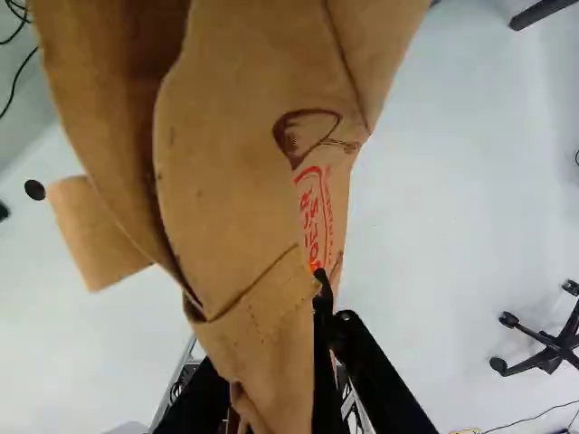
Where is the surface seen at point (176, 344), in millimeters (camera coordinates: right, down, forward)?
(-588, 577, 1037)

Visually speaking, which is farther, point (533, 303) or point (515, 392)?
point (515, 392)

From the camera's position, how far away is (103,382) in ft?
3.611

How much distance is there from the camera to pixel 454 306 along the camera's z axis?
42.09 inches

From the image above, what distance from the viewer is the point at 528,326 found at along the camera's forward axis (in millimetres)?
1165

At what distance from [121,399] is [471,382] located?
6.799ft

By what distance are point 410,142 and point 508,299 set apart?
1.005 metres

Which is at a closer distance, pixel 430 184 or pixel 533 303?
pixel 430 184

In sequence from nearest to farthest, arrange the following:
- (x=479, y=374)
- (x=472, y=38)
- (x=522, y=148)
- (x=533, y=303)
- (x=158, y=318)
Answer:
1. (x=472, y=38)
2. (x=522, y=148)
3. (x=158, y=318)
4. (x=533, y=303)
5. (x=479, y=374)

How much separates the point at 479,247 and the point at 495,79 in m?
0.652

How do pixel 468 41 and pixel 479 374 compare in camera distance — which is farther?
pixel 479 374

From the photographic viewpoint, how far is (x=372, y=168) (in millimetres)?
788

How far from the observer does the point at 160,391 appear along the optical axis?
44.79 inches

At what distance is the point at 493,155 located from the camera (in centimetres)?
79.9

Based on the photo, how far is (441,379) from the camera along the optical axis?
1281mm

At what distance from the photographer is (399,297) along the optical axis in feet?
3.347

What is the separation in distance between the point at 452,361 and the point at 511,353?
1.247 feet

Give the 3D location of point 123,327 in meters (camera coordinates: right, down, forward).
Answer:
(-0.804, 0.469, 0.977)

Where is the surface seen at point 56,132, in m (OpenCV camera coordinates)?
(-0.791, -0.305, 0.678)

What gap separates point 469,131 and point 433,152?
141 millimetres

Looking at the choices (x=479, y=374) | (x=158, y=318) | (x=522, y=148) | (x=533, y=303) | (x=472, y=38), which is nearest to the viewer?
(x=472, y=38)

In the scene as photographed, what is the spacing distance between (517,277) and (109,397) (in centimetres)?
222.3

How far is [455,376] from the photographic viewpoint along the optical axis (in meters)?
1.281
